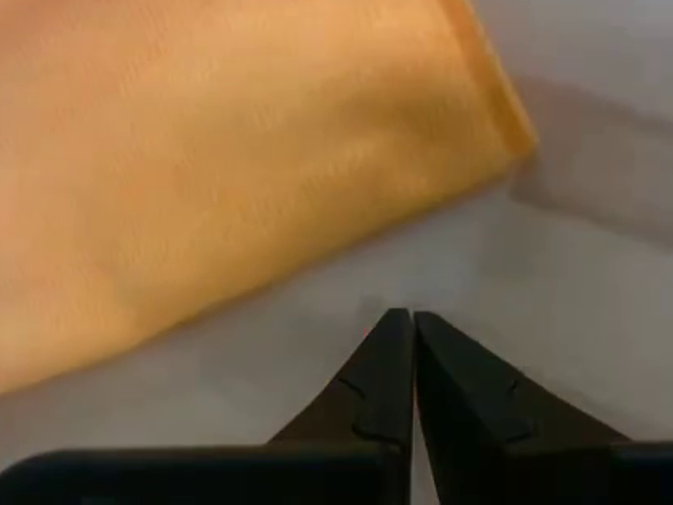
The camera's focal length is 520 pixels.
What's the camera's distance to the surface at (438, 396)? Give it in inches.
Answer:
3.3 in
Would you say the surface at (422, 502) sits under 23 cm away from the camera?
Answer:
yes
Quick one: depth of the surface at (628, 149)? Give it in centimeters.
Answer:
9.7 cm
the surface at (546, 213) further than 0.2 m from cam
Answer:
no
